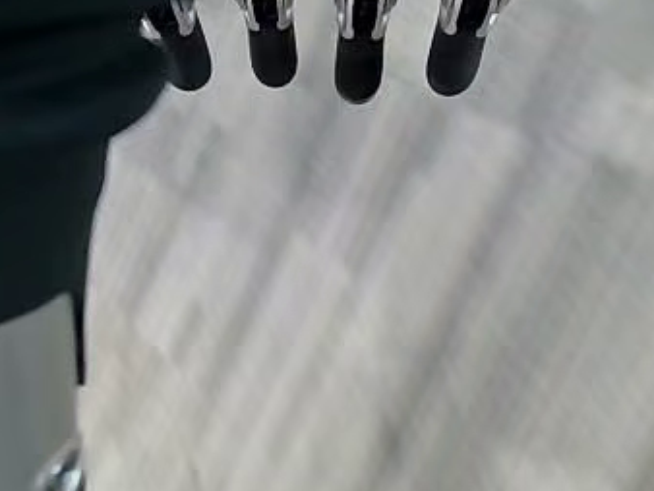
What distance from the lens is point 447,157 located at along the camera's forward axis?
668 mm

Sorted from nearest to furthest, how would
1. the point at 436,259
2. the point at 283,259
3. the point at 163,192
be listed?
the point at 436,259 < the point at 283,259 < the point at 163,192

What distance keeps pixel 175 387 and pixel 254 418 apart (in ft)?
0.445

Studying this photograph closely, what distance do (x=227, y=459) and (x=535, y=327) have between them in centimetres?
40.8

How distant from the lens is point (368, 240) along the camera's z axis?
705mm

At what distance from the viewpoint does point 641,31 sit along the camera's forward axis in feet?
1.919

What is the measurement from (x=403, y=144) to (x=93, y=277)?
0.530m

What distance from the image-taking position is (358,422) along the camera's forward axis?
2.239 feet

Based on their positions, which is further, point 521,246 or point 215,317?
point 215,317

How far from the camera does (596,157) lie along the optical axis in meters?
0.591

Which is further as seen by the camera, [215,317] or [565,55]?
[215,317]

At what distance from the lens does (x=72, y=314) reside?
3.16 inches

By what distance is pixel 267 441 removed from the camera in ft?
2.425

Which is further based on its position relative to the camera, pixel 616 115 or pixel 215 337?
pixel 215 337

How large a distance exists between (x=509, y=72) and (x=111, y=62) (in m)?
0.636

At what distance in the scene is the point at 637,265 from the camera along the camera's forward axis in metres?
0.563

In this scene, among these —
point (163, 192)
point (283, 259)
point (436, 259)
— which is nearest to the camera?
point (436, 259)

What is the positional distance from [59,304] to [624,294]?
0.578m

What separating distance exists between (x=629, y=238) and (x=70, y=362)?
1.898 feet

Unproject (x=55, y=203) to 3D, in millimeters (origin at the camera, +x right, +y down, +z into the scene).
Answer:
(-31, -5, 68)

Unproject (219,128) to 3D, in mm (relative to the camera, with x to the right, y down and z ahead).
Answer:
(-150, -164, 843)

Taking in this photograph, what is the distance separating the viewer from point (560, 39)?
2.040 ft

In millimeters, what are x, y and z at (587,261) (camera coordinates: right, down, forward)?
(246, 15, 584)
